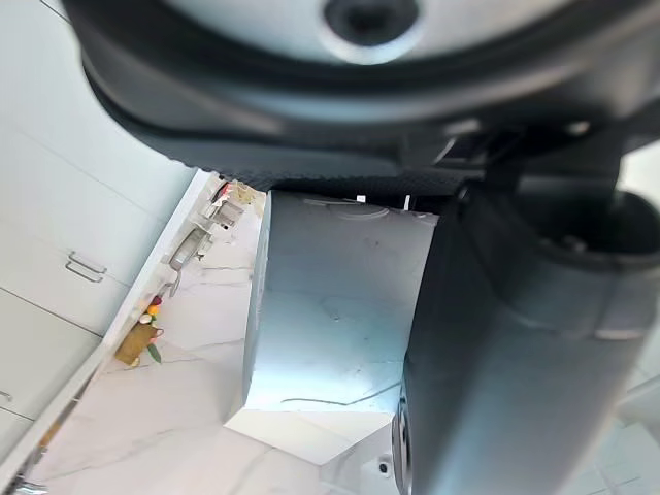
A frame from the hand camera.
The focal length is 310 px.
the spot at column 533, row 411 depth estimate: 0.052 m
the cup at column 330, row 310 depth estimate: 0.085 m
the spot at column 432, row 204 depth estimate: 0.101 m
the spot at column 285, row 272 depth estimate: 0.083 m
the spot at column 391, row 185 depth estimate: 0.086 m
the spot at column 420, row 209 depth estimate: 0.102 m
